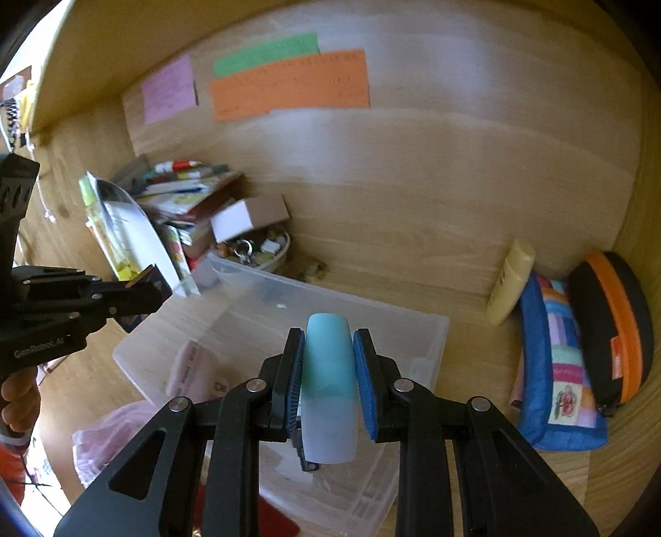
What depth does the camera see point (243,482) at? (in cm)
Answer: around 4.2cm
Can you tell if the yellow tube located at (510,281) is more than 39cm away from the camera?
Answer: no
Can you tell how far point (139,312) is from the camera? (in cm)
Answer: around 13.5cm
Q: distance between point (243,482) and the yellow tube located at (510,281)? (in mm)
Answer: around 266mm
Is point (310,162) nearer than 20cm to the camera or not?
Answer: no
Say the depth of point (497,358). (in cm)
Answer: around 21.9cm
